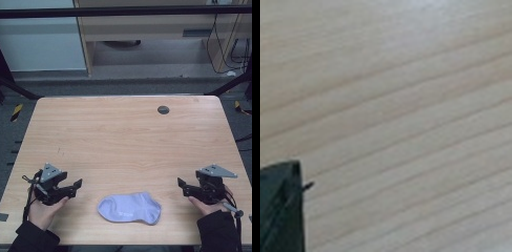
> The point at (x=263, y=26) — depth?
0.208 m
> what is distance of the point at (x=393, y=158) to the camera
0.174 m
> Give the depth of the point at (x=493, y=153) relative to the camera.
0.178 m
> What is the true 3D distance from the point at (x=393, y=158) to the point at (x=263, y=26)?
0.076 m
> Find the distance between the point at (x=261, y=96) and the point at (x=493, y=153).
0.081 m
